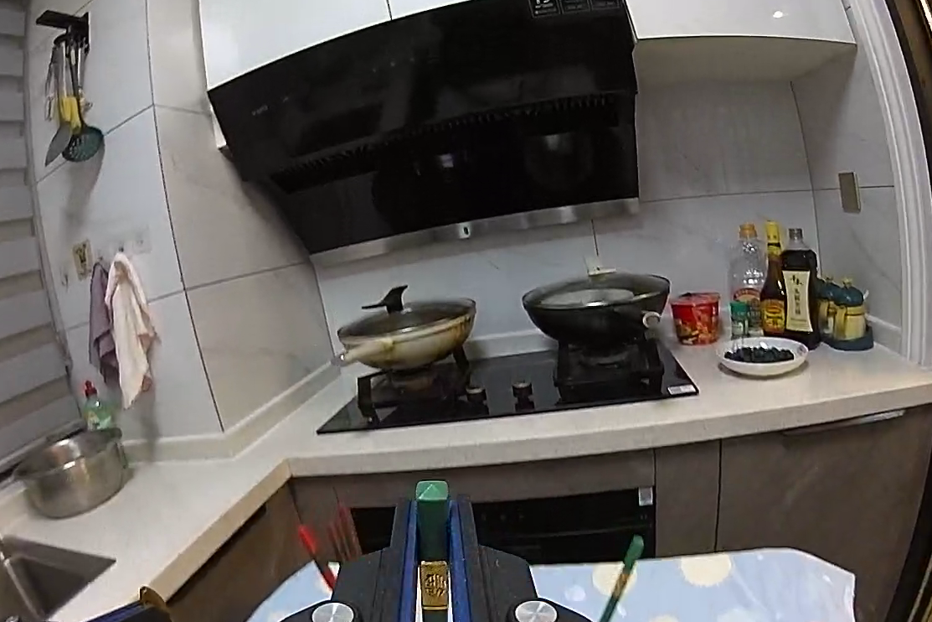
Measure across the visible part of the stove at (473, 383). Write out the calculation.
True size ≈ 71.0 cm
Endpoints: (356, 396), (679, 363)
Apparent size = √((679 − 356)² + (396 − 363)²) = 325 px
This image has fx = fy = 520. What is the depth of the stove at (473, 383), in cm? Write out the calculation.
Distance from the camera = focal length × true size ÷ apparent size = 520 × 71.0 ÷ 325 = 113.6 cm
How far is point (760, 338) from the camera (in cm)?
96.8
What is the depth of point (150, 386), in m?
1.02
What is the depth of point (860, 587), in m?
0.80
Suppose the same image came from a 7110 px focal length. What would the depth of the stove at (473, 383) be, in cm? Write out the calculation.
Distance from the camera = focal length × true size ÷ apparent size = 7110 × 71.0 ÷ 325 = 1553.3 cm
